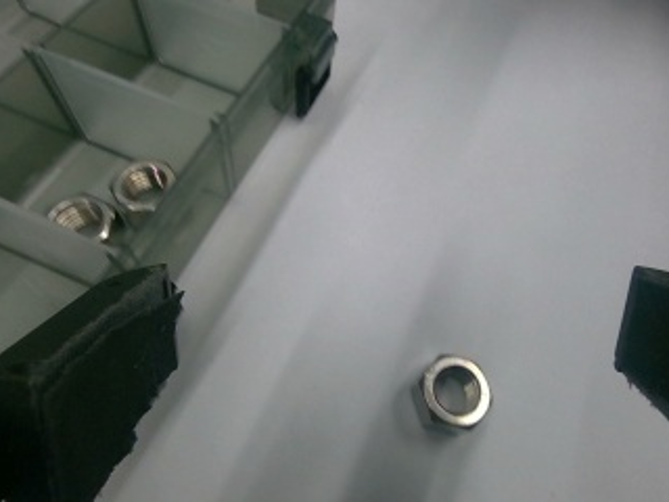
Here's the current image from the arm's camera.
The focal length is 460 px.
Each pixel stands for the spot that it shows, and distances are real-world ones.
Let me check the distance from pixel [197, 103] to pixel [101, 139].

41 millimeters

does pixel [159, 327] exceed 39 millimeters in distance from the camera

yes

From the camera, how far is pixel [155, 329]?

81 millimeters

